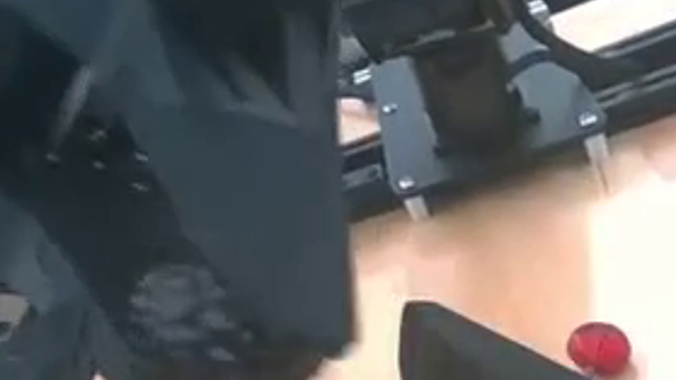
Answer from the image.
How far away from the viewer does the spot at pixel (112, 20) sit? 0.116 metres, roughly.
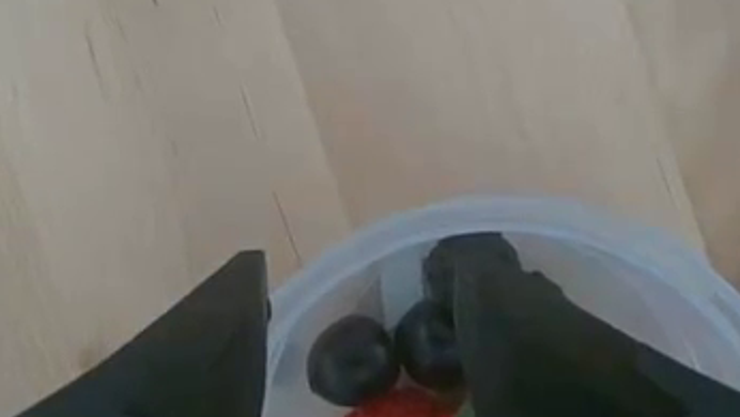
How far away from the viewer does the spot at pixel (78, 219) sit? 0.207 metres, roughly.
